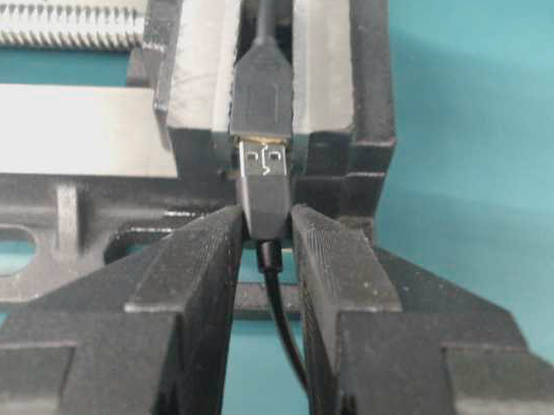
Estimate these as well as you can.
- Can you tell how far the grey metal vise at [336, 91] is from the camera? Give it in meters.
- About 0.189 m
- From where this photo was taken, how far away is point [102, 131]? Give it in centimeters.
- About 21.4 cm
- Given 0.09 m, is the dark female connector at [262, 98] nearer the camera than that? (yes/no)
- No
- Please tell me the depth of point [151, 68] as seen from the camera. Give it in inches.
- About 8.4 in
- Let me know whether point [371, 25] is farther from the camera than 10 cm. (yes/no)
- Yes
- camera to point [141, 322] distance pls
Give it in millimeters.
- About 86 mm
